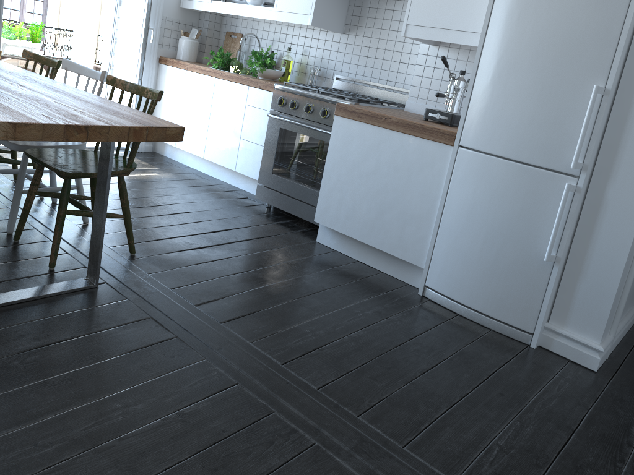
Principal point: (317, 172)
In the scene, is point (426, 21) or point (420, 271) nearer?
point (420, 271)

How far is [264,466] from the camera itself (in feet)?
4.86

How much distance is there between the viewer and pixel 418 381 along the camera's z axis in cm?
205

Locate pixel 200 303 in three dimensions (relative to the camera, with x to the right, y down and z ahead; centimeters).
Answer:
(-50, 56, 233)

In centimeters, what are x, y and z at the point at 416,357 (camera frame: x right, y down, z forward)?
(41, 75, 222)

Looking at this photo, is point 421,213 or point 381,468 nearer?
point 381,468

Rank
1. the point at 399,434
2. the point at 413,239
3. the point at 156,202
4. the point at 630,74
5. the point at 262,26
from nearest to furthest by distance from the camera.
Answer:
the point at 399,434 → the point at 630,74 → the point at 413,239 → the point at 156,202 → the point at 262,26

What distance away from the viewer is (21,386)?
5.29 ft

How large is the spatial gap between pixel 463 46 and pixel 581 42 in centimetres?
114

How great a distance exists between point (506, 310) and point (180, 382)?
1.56 m

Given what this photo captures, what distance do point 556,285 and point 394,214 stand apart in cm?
88

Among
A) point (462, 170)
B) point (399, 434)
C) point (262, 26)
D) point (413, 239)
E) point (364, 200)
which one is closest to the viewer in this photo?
point (399, 434)

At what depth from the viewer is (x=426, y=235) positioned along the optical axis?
112 inches

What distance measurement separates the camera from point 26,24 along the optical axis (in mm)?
11052

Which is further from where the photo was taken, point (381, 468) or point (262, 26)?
point (262, 26)

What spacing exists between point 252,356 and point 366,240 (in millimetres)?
1255

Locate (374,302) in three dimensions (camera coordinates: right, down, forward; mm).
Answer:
(281, 639, 2672)

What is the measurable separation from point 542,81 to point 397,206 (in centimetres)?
98

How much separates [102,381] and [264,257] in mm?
1352

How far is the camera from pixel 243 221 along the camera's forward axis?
3536 mm

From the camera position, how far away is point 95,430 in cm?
149

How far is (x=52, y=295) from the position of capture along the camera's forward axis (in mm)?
2149

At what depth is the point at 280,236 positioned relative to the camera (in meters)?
3.39
